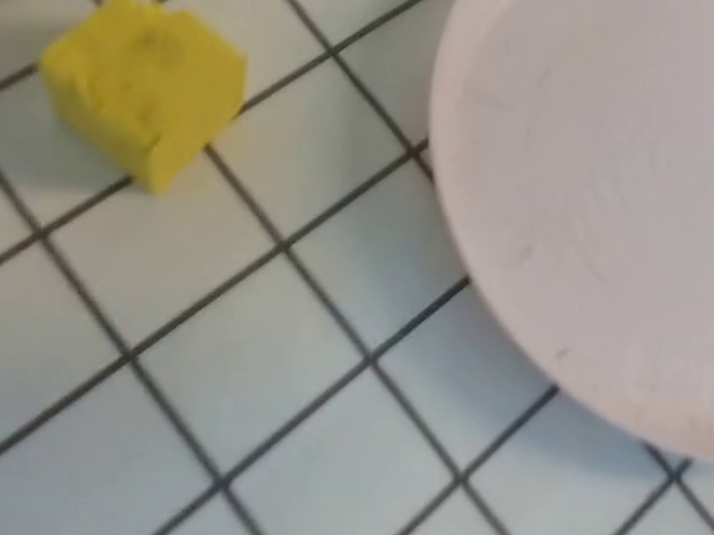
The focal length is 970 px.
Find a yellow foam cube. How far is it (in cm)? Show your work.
Location: (142, 87)
Opposite edges: (79, 25), (214, 137)
Size in the image = √((214 − 79)² + (137 − 25)²) = 175 px
Real size ≈ 4.6 cm
Depth = focal length × real size ÷ size in the image = 970 × 4.6 ÷ 175 = 25.5 cm
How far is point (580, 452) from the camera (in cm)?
28.1
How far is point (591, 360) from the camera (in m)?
0.282
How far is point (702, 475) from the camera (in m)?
0.289
